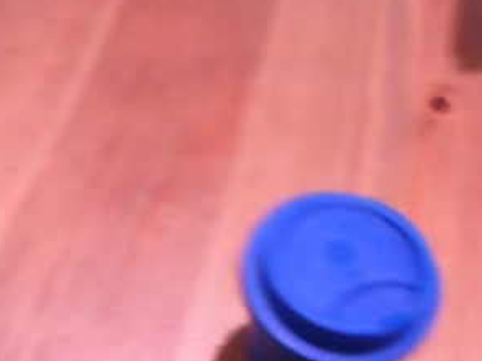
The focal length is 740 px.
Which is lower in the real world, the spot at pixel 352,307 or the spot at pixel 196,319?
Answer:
The spot at pixel 196,319
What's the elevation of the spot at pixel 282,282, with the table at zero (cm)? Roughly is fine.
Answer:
Approximately 4 centimetres
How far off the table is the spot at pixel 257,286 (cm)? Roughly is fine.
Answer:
Approximately 4 centimetres
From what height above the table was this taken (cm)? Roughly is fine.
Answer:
Approximately 15 centimetres
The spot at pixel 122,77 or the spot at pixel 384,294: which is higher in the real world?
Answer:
The spot at pixel 384,294
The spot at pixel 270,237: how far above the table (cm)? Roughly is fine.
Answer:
Approximately 4 centimetres
